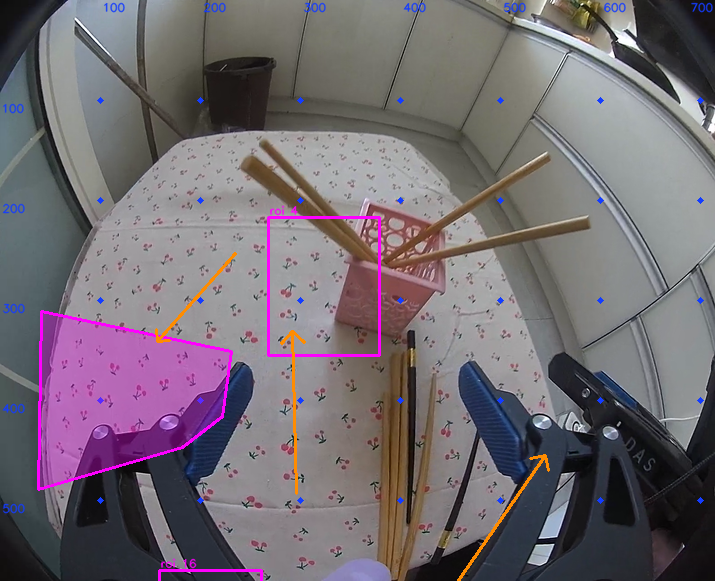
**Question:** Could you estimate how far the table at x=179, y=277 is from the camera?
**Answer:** 261 millimetres

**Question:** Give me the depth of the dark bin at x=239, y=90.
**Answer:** 643 millimetres

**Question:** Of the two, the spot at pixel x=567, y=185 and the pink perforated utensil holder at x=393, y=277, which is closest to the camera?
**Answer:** The pink perforated utensil holder at x=393, y=277

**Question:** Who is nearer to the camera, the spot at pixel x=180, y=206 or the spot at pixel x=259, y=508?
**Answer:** The spot at pixel x=259, y=508

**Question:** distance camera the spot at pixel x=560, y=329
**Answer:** 697 millimetres

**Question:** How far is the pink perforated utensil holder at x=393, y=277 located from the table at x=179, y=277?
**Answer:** 234 millimetres

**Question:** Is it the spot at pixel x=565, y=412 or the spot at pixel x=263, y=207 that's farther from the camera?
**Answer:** The spot at pixel x=565, y=412

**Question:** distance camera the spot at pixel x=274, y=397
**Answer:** 226 millimetres

